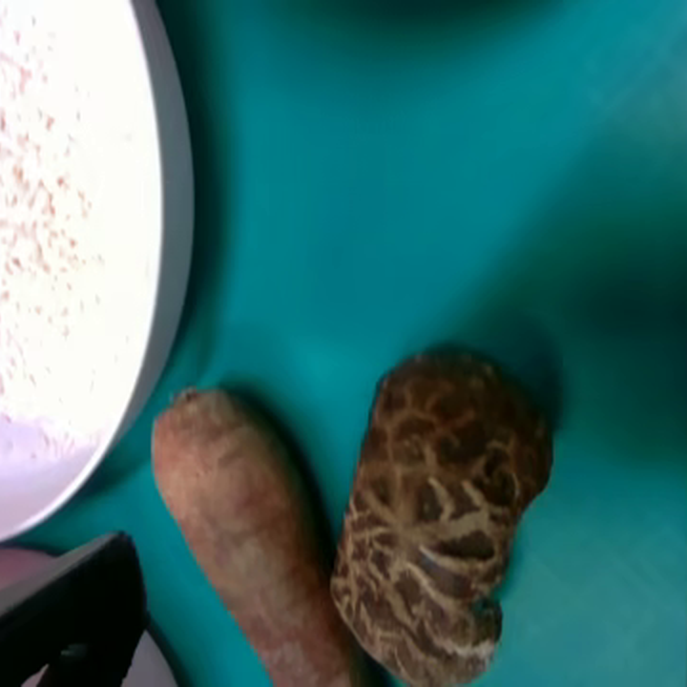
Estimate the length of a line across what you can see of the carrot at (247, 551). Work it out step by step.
Physical size: about 2.3 cm
Opposite edges: (205, 574), (311, 517)
Size in the image = sqrt((311 - 205)^2 + (574 - 517)^2) = 120 px
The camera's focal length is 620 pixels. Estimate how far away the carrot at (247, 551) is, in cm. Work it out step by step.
Distance from the camera = focal length * physical size / size in the image = 620 * 2.3 / 120 = 11.9 cm
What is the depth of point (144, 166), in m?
0.13
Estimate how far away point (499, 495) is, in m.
0.10
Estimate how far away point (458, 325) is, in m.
0.13
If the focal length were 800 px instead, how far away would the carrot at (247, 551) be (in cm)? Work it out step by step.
Distance from the camera = focal length * physical size / size in the image = 800 * 2.3 / 120 = 15.3 cm
